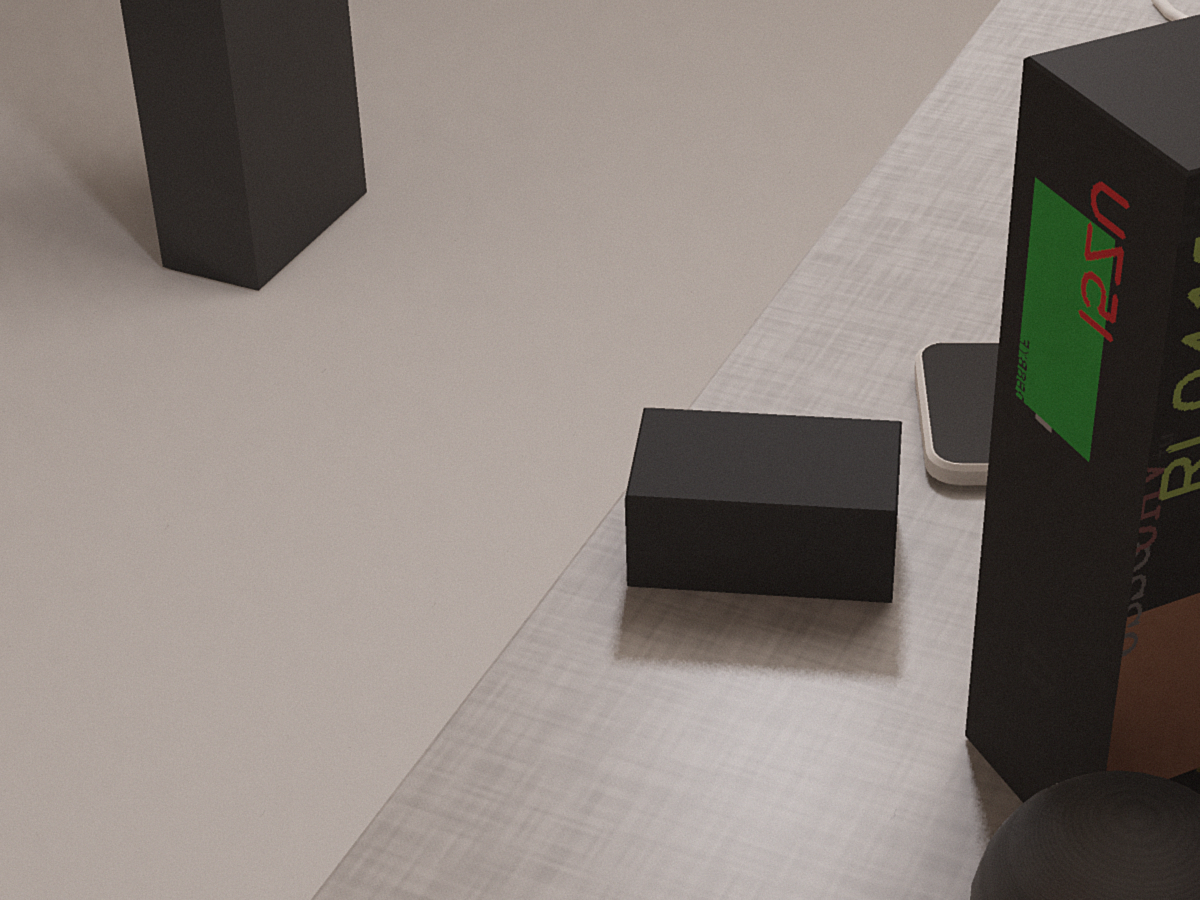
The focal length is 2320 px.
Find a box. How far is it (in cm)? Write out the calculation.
Location: (764, 504)
Edge pixels: (625, 496), (897, 512)
Span in pixels = sqrt((897 - 625)**2 + (512 - 496)**2) = 272 px
Actual span ~ 7.5 cm
Depth = focal length * actual span / span in pixels = 2320 * 7.5 / 272 = 64.0 cm
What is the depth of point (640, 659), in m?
0.64
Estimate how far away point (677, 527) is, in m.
0.65
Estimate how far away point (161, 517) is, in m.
1.93
